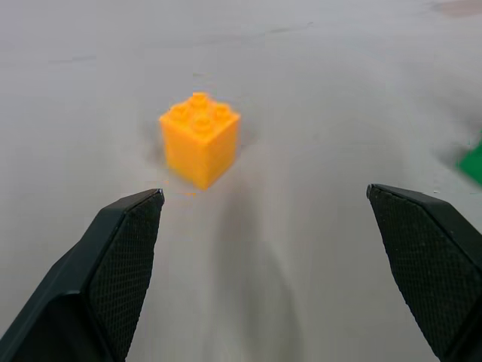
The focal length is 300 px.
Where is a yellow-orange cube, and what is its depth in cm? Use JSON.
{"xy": [199, 138], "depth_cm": 15.4}
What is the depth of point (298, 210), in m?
0.176
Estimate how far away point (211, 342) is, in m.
0.124
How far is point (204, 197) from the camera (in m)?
0.177
